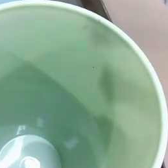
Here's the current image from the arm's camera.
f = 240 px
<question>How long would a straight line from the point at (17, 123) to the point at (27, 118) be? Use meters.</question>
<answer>It comes to 0.008m.</answer>
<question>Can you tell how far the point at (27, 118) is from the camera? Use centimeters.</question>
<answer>15.9cm.</answer>
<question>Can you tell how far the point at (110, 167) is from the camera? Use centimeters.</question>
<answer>Approximately 11.7cm.</answer>
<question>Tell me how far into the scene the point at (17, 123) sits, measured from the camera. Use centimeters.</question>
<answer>I'd say 15.9cm.</answer>
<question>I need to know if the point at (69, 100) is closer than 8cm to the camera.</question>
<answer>no</answer>
